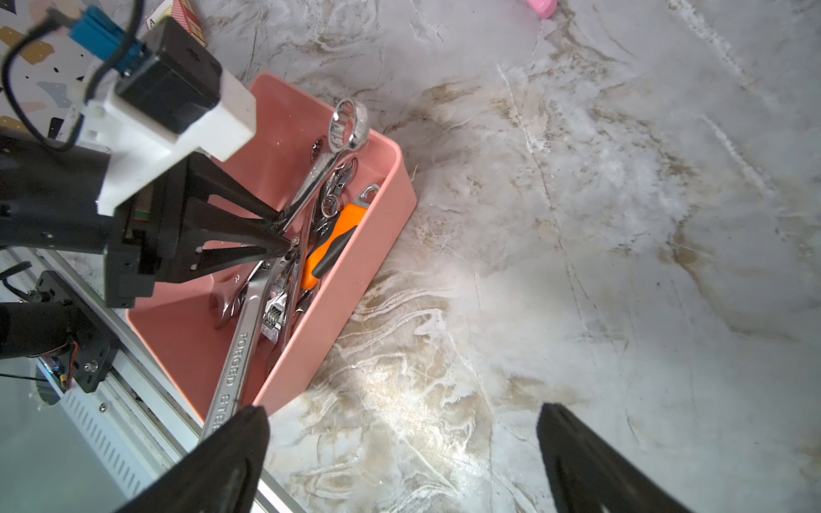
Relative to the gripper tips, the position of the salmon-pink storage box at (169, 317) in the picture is higher.
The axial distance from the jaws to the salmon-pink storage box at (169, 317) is 15.0 cm.
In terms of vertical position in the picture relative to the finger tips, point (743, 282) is further up.
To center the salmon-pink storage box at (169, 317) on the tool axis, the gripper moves 21.9 cm left and 7.9 cm down.
